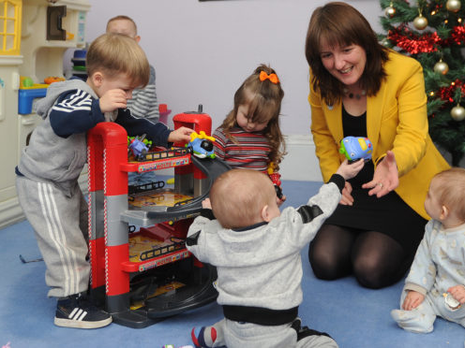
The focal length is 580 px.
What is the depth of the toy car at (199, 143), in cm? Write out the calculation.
Edges: (187, 146), (213, 146)
Real span ≈ 8.0 cm
Apparent span = 213 − 187 = 26 px
Distance from the camera = focal length × real span ÷ apparent span = 580 × 8.0 ÷ 26 = 178.5 cm
